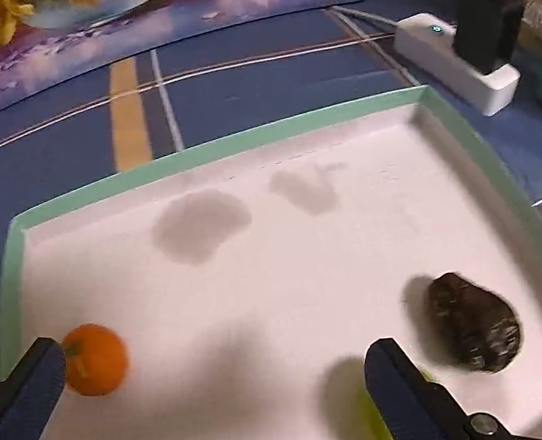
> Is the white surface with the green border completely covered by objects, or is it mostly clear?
The white surface is mostly clear.
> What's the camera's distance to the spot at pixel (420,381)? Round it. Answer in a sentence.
The depth is 9 centimetres.
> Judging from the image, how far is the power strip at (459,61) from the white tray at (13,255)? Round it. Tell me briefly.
Roughly 35 centimetres in a straight line.
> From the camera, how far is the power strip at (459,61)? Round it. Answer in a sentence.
I'd estimate 28 centimetres.
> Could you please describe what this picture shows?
A white surface with a green border holds a small orange object, a dark wrinkled object and a partly hidden yellow-green object, with black gripper fingers at the lower edge and a dark blue surface behind.
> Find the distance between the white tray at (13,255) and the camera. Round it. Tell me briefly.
20 centimetres, roughly.
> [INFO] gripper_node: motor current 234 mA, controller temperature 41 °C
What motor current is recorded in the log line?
234 mA
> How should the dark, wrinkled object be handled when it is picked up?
Grip it gently around its sides.
